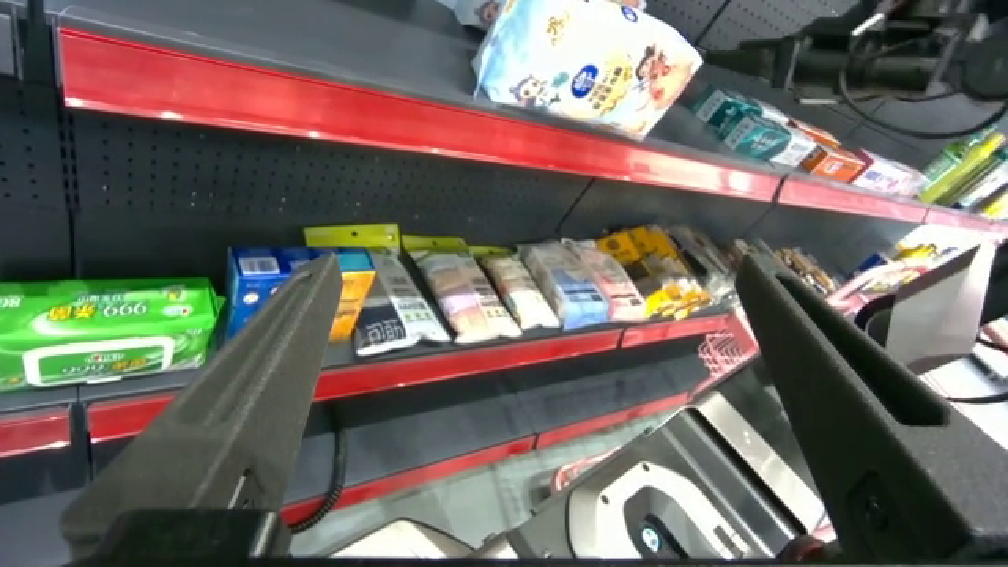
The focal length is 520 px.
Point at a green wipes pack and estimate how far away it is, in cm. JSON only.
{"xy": [106, 329], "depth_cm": 52.1}
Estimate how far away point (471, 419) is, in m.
1.261
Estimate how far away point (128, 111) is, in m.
0.307
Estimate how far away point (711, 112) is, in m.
0.783
